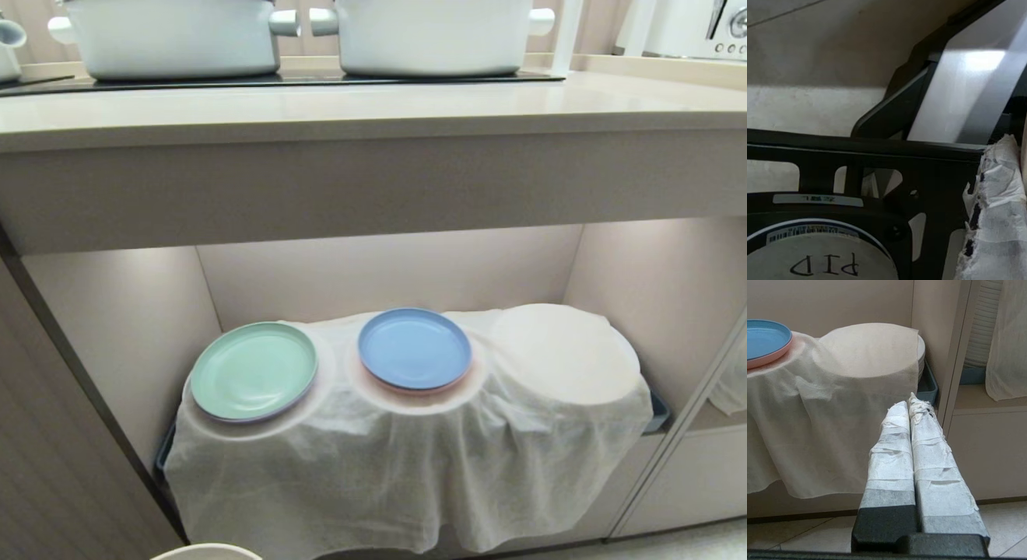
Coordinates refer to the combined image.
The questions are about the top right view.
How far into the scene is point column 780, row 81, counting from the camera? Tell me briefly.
About 670 millimetres.
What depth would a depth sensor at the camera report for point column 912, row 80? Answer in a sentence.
The camera is 468 millimetres from point column 912, row 80.
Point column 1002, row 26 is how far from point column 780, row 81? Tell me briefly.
352 millimetres
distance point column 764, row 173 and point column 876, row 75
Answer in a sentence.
That's roughly 225 millimetres.
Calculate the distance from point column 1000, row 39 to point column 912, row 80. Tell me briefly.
roughly 102 millimetres
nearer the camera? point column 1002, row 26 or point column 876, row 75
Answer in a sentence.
Point column 1002, row 26 is closer to the camera.
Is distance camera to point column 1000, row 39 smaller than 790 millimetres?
Yes.
